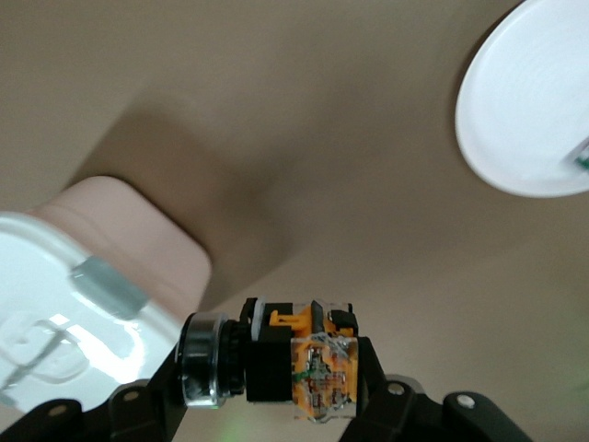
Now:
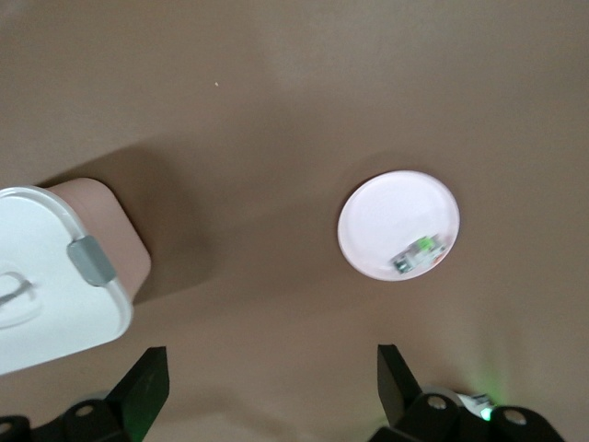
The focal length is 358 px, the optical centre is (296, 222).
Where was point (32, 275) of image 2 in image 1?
[57, 321]
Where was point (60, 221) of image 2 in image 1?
[45, 251]
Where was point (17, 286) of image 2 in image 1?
[52, 336]
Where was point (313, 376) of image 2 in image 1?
[464, 348]
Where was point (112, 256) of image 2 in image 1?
[142, 270]
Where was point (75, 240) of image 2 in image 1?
[73, 269]
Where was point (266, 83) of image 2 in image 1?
out of view
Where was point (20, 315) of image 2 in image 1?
[74, 364]
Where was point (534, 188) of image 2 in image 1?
out of view
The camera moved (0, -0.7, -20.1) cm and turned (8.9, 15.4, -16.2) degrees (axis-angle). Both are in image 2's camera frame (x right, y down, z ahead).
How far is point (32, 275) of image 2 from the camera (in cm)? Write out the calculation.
Same point in image 1: (57, 321)
Lens distortion: small
Corrected for the turn = (57, 321) rotated by (-8.9, -15.4, 16.2) degrees = (-173, 308)
Parallax in x = -173 - 32 = -205 px
Pixels from centre = -173 - 296 = -469 px
Depth = (focal length * move right - pixels from centre * move ahead) / parallax = (358 * 0 - (-469) * (-20.1)) / (-205) = (0 - 9426.9) / (-205) = -9426.9 / (-205) = 46.0 cm
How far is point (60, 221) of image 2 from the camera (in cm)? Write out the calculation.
Same point in image 1: (45, 251)
Lens distortion: small
Corrected for the turn = (45, 251) rotated by (-8.9, -15.4, 16.2) degrees = (-147, 214)
Parallax in x = -147 - 60 = -207 px
Pixels from centre = -147 - 296 = -443 px
Depth = (focal length * move right - pixels from centre * move ahead) / parallax = (358 * 0 - (-443) * (-20.1)) / (-207) = (0 - 8904.3) / (-207) = -8904.3 / (-207) = 43.0 cm
